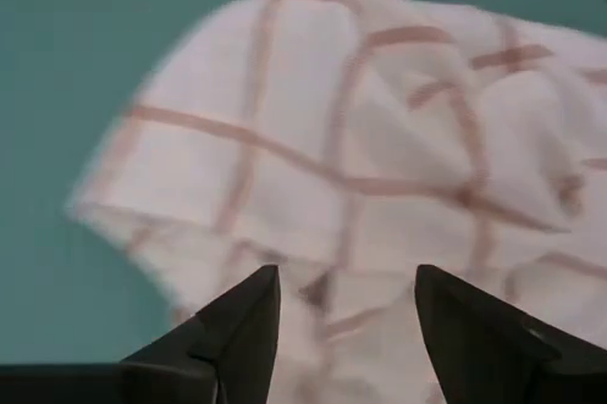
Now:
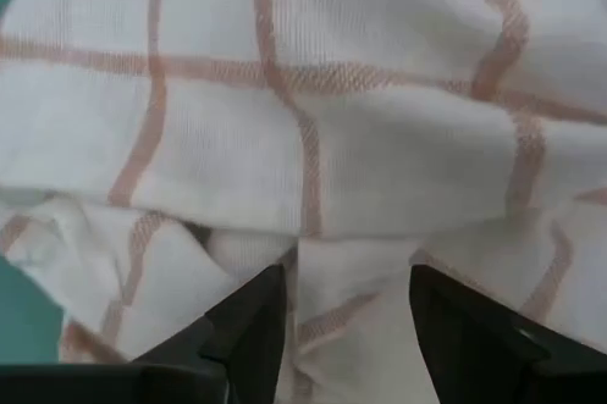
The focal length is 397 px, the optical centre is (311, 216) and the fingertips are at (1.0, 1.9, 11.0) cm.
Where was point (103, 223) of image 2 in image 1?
[204, 248]
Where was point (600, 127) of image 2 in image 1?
[531, 230]
